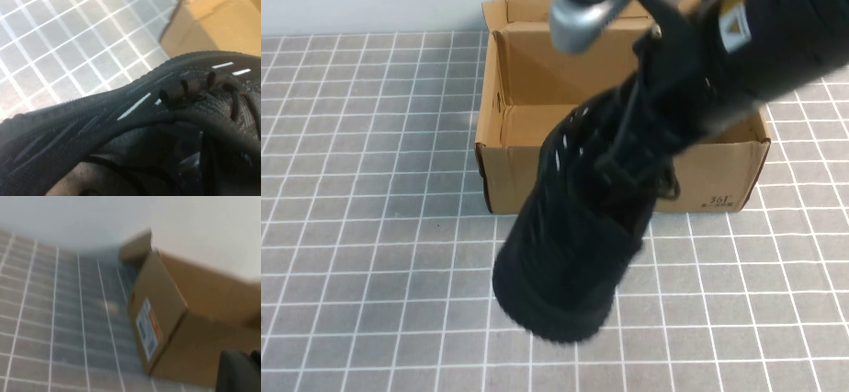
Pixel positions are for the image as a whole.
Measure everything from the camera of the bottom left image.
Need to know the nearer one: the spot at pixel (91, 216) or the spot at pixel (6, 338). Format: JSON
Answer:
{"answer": "spot at pixel (6, 338)"}
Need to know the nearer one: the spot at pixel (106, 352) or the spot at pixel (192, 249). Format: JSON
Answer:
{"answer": "spot at pixel (106, 352)"}
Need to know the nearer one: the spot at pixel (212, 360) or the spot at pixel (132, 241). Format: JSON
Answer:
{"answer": "spot at pixel (212, 360)"}
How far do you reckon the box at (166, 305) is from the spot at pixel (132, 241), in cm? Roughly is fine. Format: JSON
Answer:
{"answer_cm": 32}
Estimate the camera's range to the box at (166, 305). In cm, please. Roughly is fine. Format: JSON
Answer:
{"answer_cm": 49}
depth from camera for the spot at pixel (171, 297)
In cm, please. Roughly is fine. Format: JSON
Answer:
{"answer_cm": 48}
